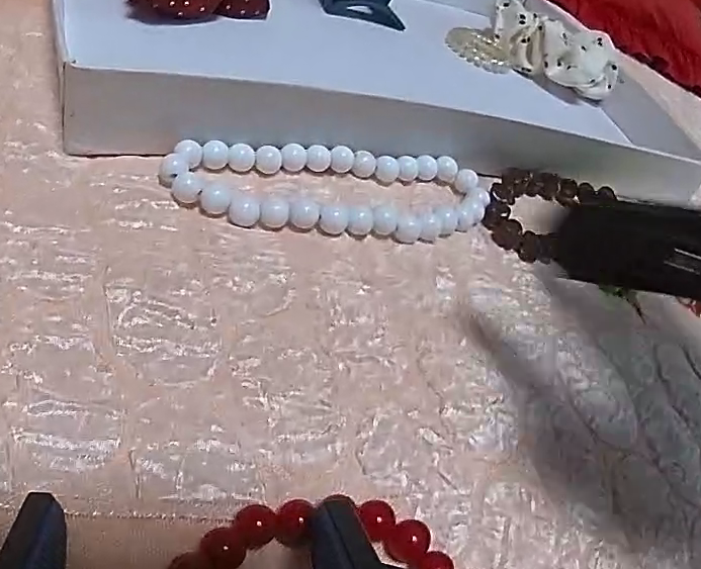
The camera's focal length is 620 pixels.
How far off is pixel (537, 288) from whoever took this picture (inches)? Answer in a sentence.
The range from the camera to pixel (537, 288) is 8.6 in.
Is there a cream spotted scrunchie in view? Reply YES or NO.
YES.
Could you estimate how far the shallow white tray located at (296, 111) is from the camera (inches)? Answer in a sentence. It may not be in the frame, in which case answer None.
The camera sees the shallow white tray located at (296, 111) at a depth of 7.9 in.
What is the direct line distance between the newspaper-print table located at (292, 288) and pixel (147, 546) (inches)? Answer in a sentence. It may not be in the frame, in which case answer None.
None
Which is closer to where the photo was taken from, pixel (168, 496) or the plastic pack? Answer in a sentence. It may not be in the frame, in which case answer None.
None
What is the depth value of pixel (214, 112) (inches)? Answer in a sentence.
Measured from the camera, pixel (214, 112) is 7.4 in away.
